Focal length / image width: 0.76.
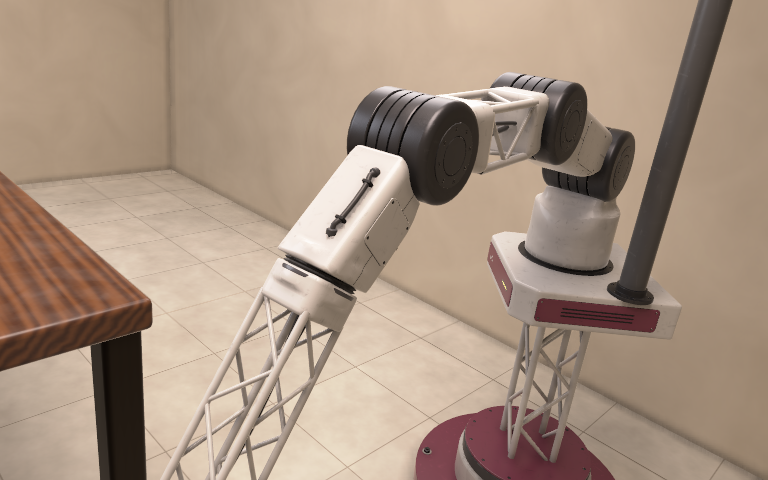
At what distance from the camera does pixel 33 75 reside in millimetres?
3317

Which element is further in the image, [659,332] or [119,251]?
[119,251]

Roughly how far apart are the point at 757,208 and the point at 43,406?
211.1cm

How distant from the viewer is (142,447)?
37.89 inches

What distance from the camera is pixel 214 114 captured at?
3.572m

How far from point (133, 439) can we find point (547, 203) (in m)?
0.924

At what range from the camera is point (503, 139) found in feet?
3.050

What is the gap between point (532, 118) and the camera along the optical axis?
0.891m

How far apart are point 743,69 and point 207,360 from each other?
73.16 inches

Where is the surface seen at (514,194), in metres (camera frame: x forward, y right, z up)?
(2.193, 0.486, 0.170)

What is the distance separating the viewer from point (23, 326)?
29.05 inches

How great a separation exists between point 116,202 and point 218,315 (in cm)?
146.3

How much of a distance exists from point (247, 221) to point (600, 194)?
241.9 centimetres

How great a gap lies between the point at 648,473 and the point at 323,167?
193.1 centimetres

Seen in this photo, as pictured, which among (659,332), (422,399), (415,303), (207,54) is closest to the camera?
(659,332)

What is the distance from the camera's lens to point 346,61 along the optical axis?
2.691 m

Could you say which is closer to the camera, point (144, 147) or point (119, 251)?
point (119, 251)

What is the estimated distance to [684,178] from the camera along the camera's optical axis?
1.768 metres

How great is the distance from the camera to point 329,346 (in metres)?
0.678

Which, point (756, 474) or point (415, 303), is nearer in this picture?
point (756, 474)

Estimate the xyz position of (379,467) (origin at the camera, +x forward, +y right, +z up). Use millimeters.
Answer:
(1630, -12, -630)

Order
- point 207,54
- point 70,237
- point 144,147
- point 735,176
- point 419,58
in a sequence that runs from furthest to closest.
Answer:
point 144,147 → point 207,54 → point 419,58 → point 735,176 → point 70,237

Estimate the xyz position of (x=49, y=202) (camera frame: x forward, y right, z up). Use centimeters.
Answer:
(323.7, -183.9, 20.6)
